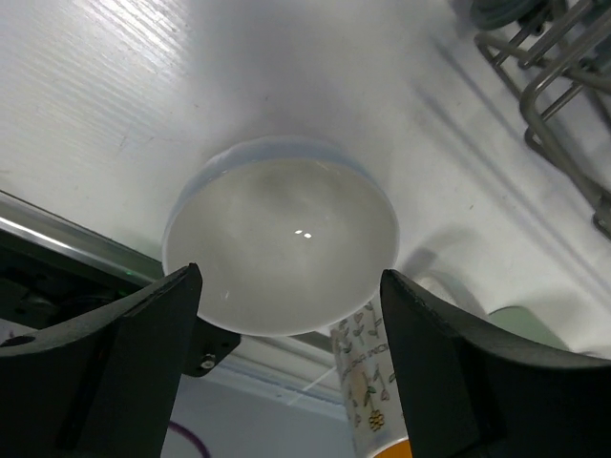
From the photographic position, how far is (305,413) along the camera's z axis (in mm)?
414

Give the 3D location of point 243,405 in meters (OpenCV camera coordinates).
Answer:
(-0.062, 0.179, 0.381)

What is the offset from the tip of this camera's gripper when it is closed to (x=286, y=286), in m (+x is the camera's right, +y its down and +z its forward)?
(-0.005, 0.017, 0.089)

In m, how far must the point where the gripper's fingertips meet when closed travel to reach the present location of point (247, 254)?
0.090

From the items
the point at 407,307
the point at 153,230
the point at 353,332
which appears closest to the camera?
the point at 407,307

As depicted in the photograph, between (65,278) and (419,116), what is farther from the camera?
(65,278)

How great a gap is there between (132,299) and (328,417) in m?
0.381

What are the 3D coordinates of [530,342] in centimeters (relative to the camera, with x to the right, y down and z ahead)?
(4.8, 2.3, 7.8)

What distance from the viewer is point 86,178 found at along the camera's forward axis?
0.705ft

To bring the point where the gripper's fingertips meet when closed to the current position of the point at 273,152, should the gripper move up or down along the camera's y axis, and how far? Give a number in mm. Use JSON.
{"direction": "up", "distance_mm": 51}

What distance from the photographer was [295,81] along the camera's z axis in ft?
0.640

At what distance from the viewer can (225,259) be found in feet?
0.732

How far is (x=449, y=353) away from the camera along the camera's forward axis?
0.264 ft

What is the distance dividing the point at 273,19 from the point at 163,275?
181mm

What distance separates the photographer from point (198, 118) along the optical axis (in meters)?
0.201

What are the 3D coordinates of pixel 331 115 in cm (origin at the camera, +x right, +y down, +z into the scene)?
(1.5, -6.5, 20.9)

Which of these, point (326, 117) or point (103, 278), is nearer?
point (326, 117)

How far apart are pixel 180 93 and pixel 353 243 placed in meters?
0.125

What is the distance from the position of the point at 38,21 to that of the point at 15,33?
0.50 inches

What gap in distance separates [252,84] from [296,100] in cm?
2.5

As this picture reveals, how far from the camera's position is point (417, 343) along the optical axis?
0.339 feet

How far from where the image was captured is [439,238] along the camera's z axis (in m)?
0.275

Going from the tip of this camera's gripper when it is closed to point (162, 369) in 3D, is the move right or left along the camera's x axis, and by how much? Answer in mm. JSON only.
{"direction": "left", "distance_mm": 37}

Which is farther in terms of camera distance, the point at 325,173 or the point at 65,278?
the point at 65,278

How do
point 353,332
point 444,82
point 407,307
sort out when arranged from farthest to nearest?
point 353,332, point 444,82, point 407,307

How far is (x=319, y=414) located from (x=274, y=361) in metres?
0.123

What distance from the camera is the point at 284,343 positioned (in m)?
0.329
